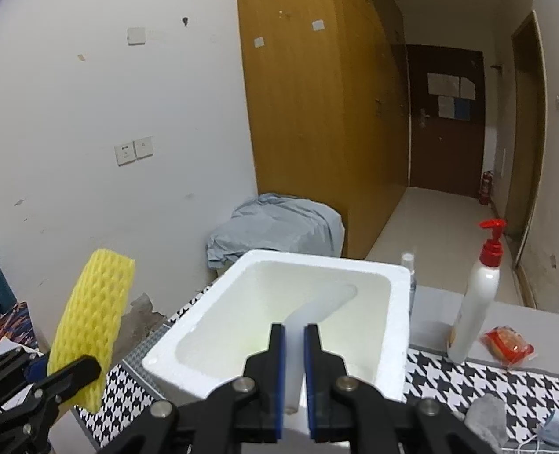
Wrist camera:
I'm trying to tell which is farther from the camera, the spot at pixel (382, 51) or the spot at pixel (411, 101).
the spot at pixel (411, 101)
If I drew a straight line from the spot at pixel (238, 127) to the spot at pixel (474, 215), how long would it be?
8.6 feet
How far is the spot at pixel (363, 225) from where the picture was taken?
5.7 feet
